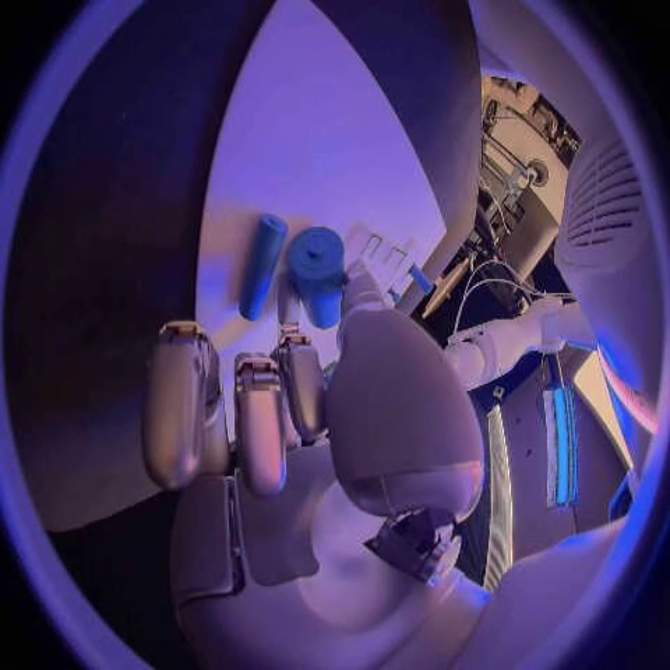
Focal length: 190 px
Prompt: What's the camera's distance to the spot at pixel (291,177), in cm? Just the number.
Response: 8.0

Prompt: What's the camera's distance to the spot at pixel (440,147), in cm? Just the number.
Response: 13.1

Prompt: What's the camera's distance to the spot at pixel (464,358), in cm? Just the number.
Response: 33.7

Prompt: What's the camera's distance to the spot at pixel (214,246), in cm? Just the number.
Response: 7.6

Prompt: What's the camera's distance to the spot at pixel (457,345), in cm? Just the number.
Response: 36.2

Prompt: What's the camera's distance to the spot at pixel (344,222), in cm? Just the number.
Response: 12.7

